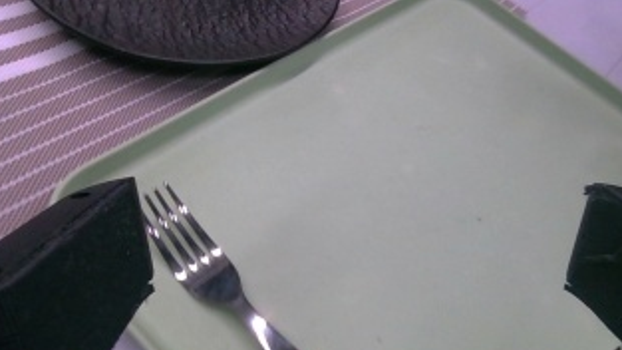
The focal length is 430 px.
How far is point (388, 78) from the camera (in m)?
0.30
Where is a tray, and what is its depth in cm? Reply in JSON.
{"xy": [380, 172], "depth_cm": 25.9}
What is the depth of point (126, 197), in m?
0.08
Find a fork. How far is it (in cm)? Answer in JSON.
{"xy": [201, 269], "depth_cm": 20.3}
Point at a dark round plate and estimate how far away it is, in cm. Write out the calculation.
Pixel: (197, 32)
Edges: (72, 31), (320, 31)
Apparent span = 320 − 72 = 248 px
True span ≈ 14.8 cm
Depth = focal length × true span / apparent span = 430 × 14.8 / 248 = 25.7 cm
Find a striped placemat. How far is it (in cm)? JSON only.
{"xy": [26, 102], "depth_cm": 22.9}
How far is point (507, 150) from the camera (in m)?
0.29
